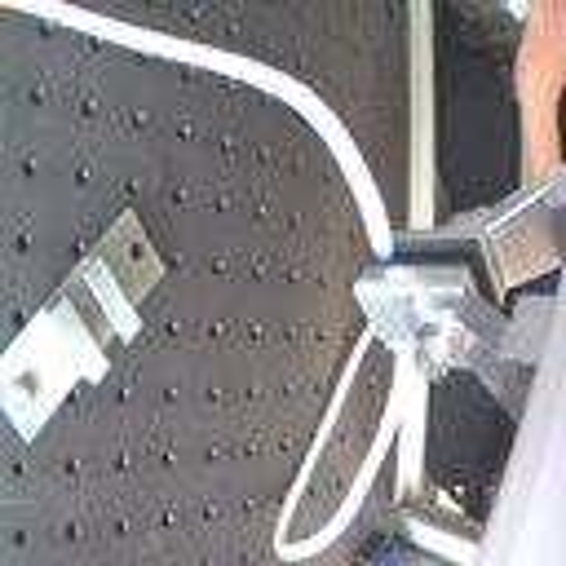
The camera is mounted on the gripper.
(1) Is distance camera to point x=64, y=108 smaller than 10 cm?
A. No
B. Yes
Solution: A. No
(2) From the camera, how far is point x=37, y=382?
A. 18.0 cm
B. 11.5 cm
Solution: A. 18.0 cm
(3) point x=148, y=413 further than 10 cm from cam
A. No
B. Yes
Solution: B. Yes
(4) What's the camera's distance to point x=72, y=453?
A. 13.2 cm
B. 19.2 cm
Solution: B. 19.2 cm
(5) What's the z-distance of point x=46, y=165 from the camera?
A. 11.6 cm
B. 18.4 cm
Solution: B. 18.4 cm
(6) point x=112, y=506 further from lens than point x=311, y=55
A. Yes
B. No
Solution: B. No
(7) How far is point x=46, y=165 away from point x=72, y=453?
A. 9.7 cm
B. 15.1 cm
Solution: A. 9.7 cm
